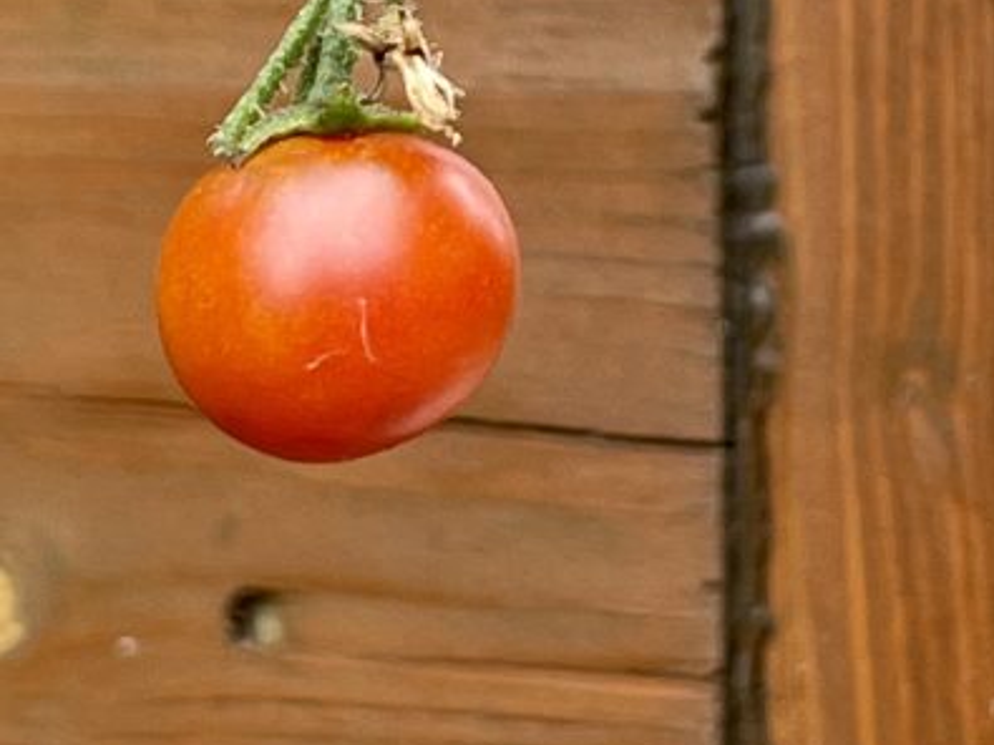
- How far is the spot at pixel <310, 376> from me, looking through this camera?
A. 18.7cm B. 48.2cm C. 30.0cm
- C. 30.0cm
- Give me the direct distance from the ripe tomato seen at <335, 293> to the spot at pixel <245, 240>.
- 0.8cm
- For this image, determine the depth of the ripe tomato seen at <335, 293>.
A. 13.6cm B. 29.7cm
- B. 29.7cm
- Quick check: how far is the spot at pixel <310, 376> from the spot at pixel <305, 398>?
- 0.2cm
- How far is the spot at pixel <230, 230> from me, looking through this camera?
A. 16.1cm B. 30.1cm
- B. 30.1cm
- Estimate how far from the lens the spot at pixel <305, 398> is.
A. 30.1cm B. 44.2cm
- A. 30.1cm
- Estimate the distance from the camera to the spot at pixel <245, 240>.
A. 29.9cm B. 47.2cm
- A. 29.9cm
